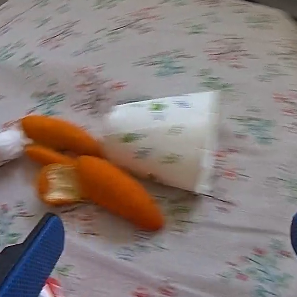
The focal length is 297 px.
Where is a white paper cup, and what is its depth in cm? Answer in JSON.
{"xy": [169, 139], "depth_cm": 20.6}
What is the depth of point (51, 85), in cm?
27.8
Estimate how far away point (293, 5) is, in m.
0.802
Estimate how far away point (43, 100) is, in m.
0.272
